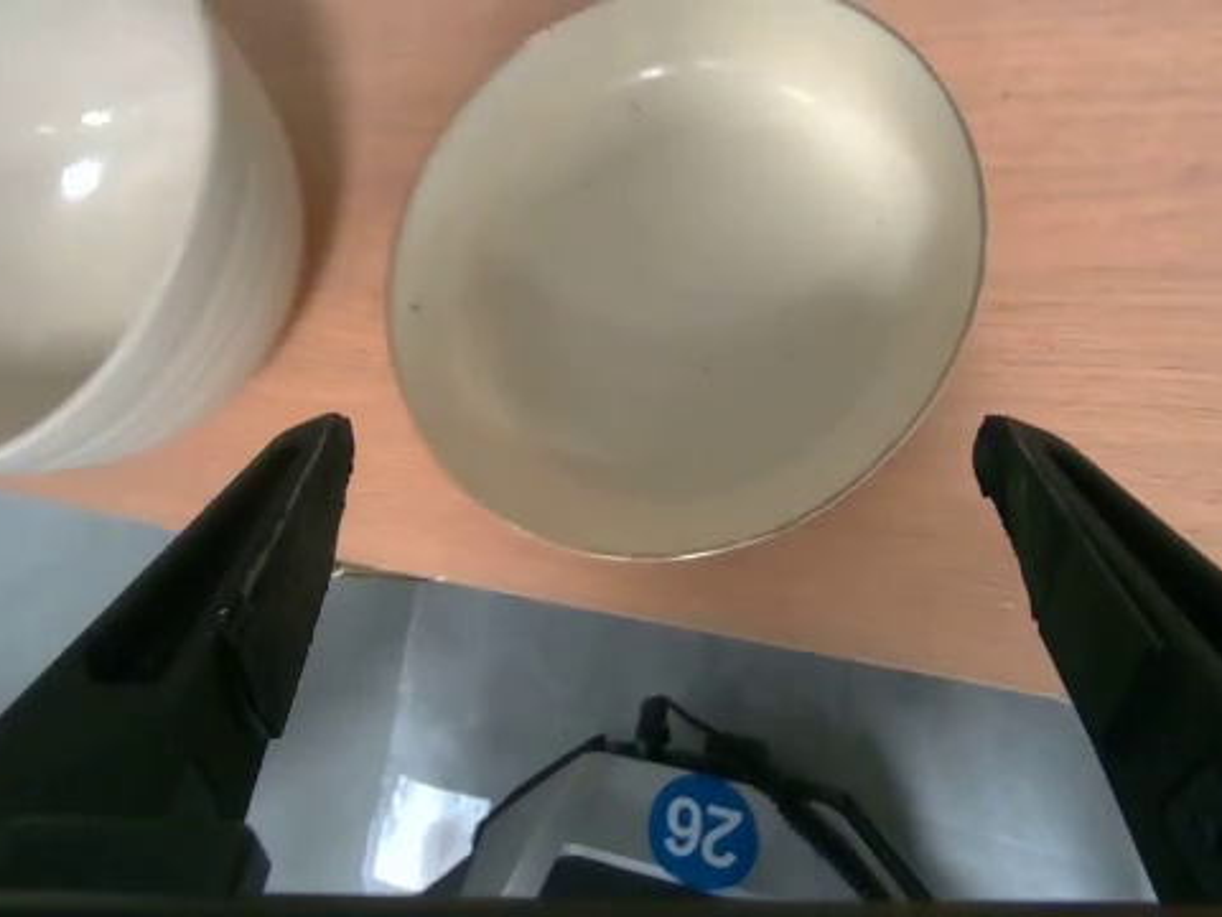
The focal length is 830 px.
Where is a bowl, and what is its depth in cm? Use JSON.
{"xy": [39, 230], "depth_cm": 27.9}
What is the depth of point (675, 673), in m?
0.973
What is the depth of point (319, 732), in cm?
93.2
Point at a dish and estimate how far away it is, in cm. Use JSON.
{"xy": [686, 268], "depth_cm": 23.2}
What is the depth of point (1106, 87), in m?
0.210
